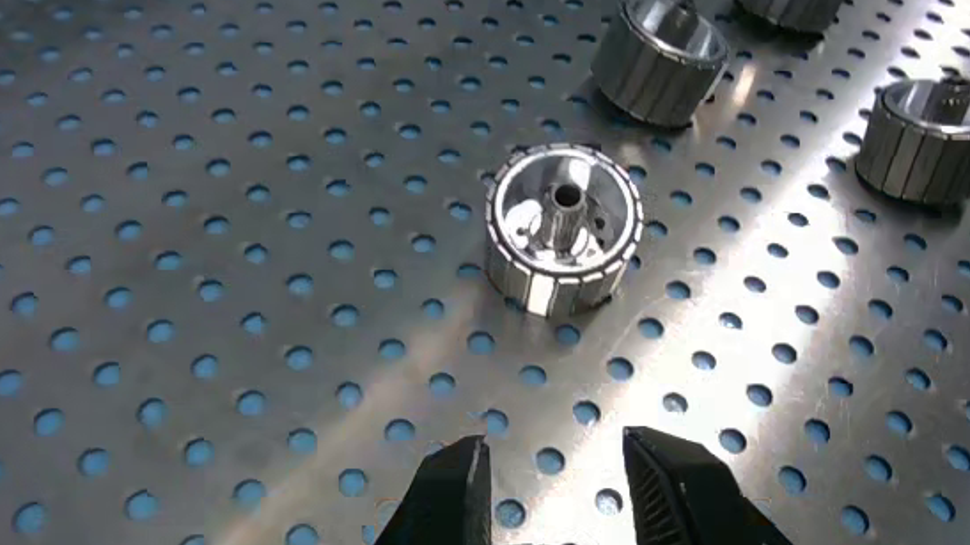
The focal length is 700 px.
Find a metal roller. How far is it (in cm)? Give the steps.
Pixel: (658, 61)
Edge pixels: (608, 30), (714, 83)
Size in the image = sqrt((714 - 608)**2 + (83 - 30)**2) = 119 px
Physical size ~ 3.7 cm
Distance = focal length * physical size / size in the image = 700 * 3.7 / 119 = 21.8 cm
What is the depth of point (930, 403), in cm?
17.7
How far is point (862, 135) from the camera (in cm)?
23.5
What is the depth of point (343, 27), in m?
0.237
